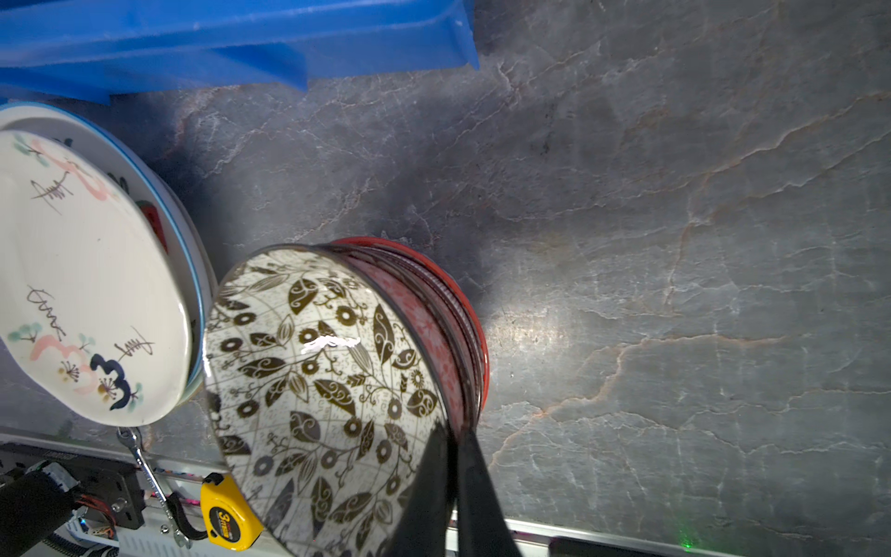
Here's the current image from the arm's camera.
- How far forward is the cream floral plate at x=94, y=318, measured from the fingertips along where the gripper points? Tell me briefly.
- 13.7 centimetres in the pointing direction.
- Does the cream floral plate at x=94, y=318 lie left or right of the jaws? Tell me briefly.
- left
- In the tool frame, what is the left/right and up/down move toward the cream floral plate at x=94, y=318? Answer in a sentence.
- Go 26.7 centimetres to the left and 5.1 centimetres down.
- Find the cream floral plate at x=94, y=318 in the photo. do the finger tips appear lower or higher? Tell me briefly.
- In the photo, the finger tips appear lower than the cream floral plate at x=94, y=318.
